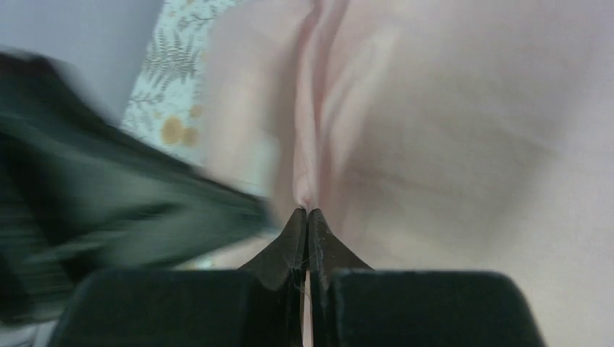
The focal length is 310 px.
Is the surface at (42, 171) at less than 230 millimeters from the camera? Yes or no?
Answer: yes
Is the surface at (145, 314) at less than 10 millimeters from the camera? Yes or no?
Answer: no
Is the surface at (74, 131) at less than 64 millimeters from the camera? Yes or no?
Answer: no
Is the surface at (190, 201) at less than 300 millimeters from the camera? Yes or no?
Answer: yes
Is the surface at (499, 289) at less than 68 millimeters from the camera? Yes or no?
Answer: yes
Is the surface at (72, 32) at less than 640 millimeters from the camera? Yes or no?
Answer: yes
